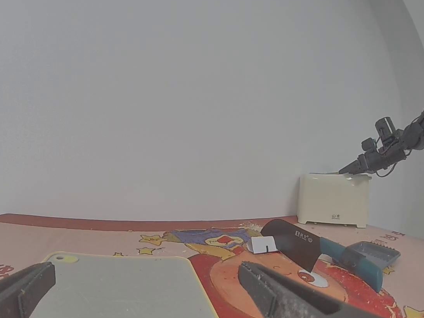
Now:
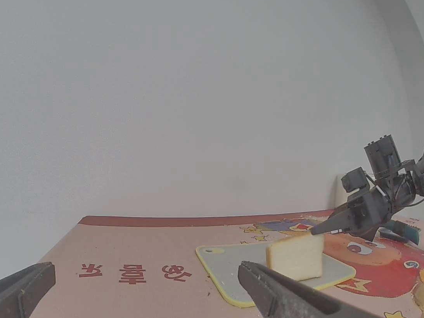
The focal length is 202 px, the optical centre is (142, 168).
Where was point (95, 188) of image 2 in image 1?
[12, 186]
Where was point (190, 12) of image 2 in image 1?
[116, 1]
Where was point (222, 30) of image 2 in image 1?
[150, 15]
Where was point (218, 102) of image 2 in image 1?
[137, 94]
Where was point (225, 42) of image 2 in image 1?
[152, 28]
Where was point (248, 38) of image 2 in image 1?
[181, 22]
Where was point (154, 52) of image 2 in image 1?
[72, 48]
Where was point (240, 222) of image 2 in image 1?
[153, 228]
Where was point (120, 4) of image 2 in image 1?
[47, 3]
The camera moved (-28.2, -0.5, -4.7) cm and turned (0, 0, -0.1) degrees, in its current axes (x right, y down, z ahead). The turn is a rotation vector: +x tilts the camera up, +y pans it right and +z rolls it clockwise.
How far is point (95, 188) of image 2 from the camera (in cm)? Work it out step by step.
In image 1: (12, 186)
Lens distortion: too large to triangulate
Depth by eye ~ 65.4 cm
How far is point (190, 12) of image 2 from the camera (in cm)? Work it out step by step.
In image 1: (116, 1)
Lens distortion: too large to triangulate
Depth by eye ~ 65.7 cm
